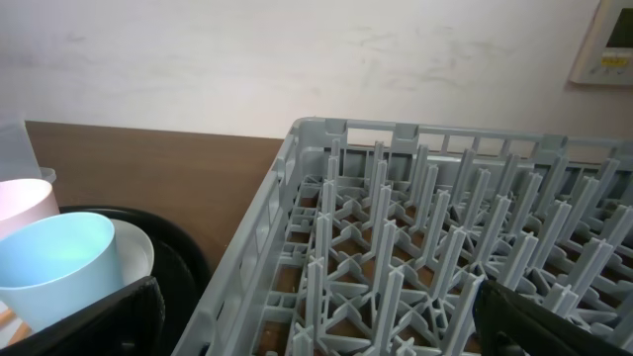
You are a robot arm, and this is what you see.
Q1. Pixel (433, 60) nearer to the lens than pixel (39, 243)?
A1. no

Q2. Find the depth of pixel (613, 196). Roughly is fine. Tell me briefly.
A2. About 442mm from the camera.

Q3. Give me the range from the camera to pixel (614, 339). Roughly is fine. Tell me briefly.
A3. It's 246mm away.

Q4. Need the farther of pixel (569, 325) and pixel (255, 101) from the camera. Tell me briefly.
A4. Pixel (255, 101) is further.

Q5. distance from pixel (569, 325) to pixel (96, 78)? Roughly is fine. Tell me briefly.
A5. Straight line: 773mm.

